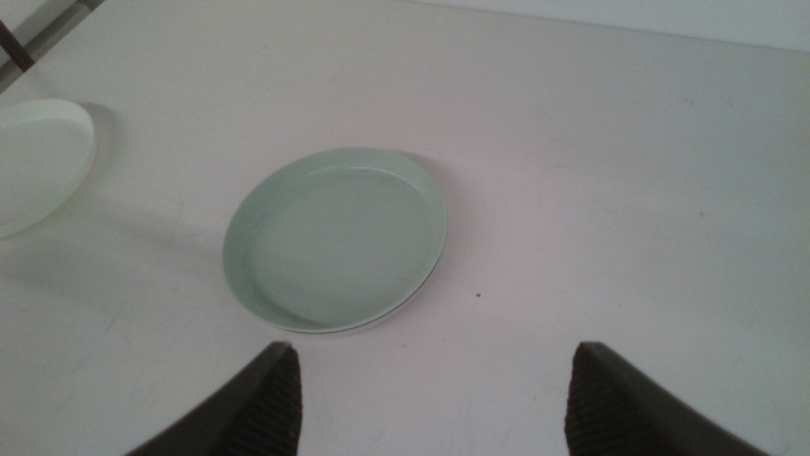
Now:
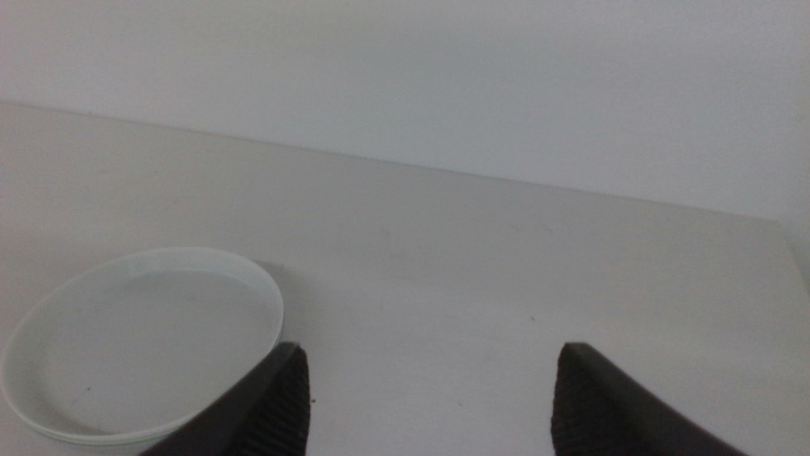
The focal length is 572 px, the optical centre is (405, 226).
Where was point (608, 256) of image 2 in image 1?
[798, 136]
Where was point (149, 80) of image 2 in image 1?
out of view
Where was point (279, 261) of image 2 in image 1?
[436, 150]
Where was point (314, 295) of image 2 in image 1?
[472, 187]
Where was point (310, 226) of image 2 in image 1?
[464, 107]
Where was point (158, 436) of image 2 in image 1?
[352, 326]
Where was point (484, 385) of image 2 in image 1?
[644, 287]
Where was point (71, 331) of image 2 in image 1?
[267, 225]
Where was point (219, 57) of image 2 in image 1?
out of view
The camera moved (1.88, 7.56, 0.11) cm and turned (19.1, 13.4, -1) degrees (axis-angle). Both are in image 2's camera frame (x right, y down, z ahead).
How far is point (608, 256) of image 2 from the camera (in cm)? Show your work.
Match in image 1: (798, 136)
Lens distortion: small
Without the rotation = (798, 136) rotated by (-19.1, -13.4, 1) degrees = (626, 334)
Disparity in y = 334 − 256 = 78 px
Pixels from centre = 334 − 226 = 108 px
Depth = (focal length × move down − pixels from centre × move ahead) / disparity = (572 × 7.56 − 108 × 0.11) / 78 = (4324.32 − 11.88) / 78 = 4312.44 / 78 = 55.3 cm
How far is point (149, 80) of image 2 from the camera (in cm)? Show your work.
Match in image 1: out of view, so can't triangulate
Depth by eye ≈ 70.4 cm
